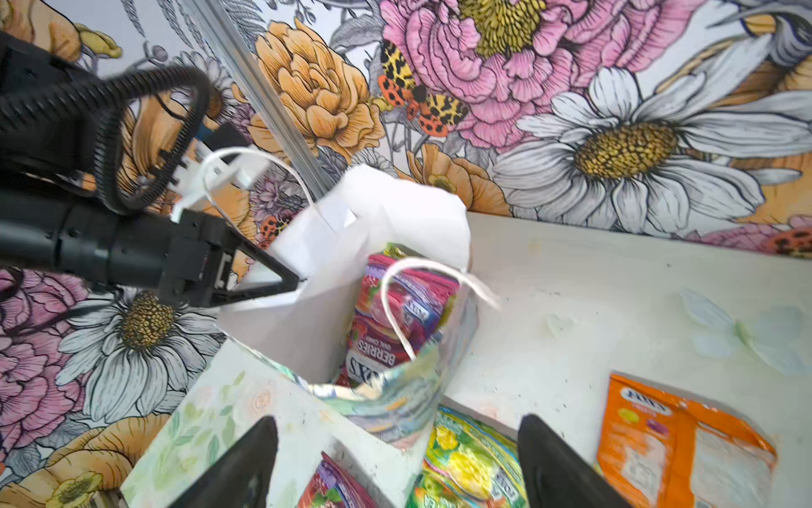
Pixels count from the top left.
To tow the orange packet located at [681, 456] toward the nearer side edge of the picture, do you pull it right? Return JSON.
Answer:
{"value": "yes"}
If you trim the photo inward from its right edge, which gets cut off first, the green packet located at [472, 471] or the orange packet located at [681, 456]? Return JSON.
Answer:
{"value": "the orange packet"}
